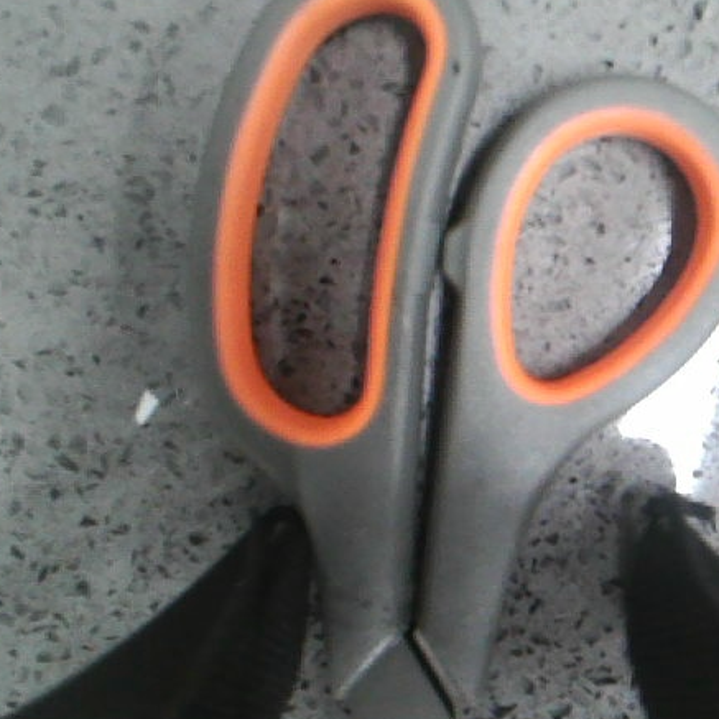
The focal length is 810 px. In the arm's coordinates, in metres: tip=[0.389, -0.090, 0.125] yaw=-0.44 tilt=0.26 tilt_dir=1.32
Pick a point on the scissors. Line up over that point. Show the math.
Scissors: at (428, 476)
Going straight down, the gripper lands at: (473, 570)
Offset right in the picture ≈ -0.007 m
Offset up in the picture ≈ 0.014 m
Picture right, in the arm's axes = (cos(yaw), sin(yaw)) = (cos(-0.44), sin(-0.44)) = (0.905, -0.426)
Picture up, in the arm's axes = (-sin(yaw), cos(yaw)) = (0.426, 0.905)
Move = offset right · picture right + offset up · picture up = -0.007 · (0.905, -0.426) + 0.014 · (0.426, 0.905) = (0.000, 0.016) m
Target = tip + move = (0.389, -0.090) + (0.000, 0.016) = (0.389, -0.074) m
Distance to move = √(0.000² + 0.016²) = 0.016 m
Lined up before moving (within 0.02 m)? 0.016 < 0.02, so yes
